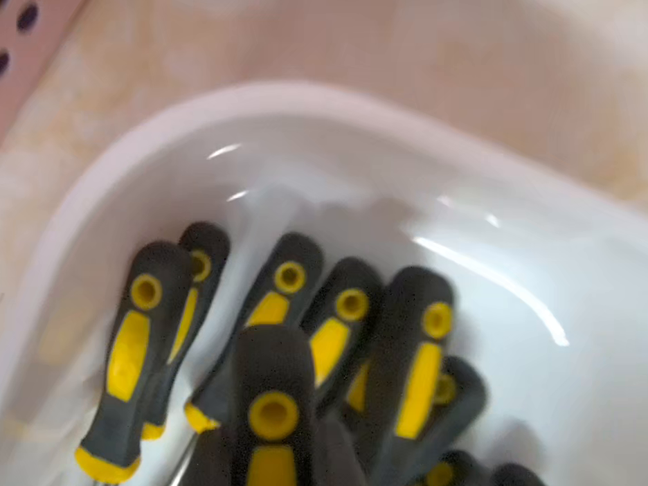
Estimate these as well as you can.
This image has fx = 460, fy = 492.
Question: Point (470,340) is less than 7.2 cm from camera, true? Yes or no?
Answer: No

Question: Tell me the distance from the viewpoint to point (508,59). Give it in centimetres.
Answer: Somewhere near 15.8 cm.

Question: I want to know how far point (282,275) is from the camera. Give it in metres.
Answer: I'd say 0.135 m.

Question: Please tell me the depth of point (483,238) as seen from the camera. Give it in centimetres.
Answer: That's 16.0 cm.

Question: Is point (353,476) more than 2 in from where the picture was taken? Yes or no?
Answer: Yes

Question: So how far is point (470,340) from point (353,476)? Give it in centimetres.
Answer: It's about 9.0 cm.

